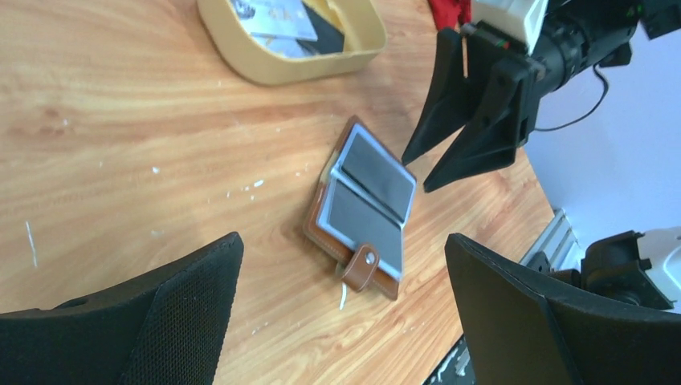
- What's the camera's distance to the tan oval dish at (265,68), in inches?
- Somewhere near 10.4 inches.
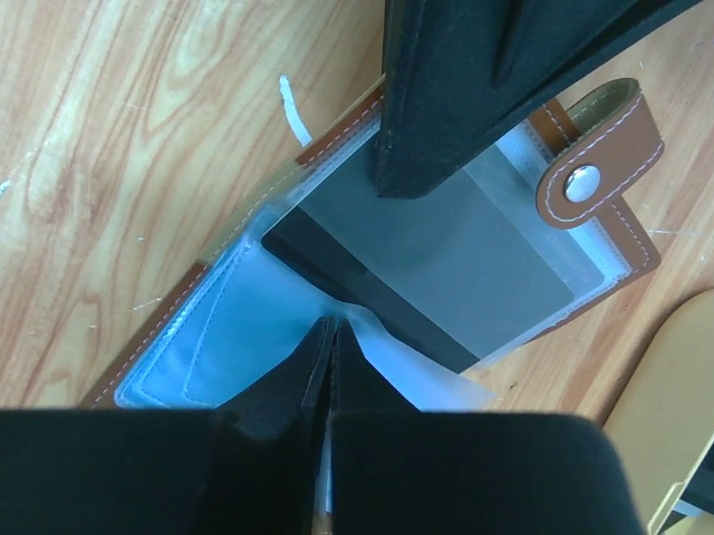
- What's the camera's distance to the black credit card at (420,262), in inches?
- Somewhere near 5.3 inches.
